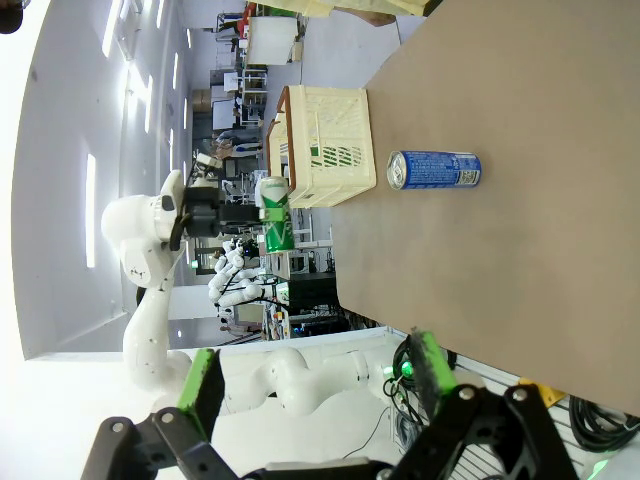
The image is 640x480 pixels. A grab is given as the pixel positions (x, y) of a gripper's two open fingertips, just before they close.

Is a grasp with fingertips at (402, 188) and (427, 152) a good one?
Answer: Yes

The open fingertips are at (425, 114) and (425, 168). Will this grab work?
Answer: No

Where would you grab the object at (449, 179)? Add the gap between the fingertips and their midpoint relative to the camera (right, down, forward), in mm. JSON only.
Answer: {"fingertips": [[415, 196], [416, 143]], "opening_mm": 73, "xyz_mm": [132, -105, 474]}

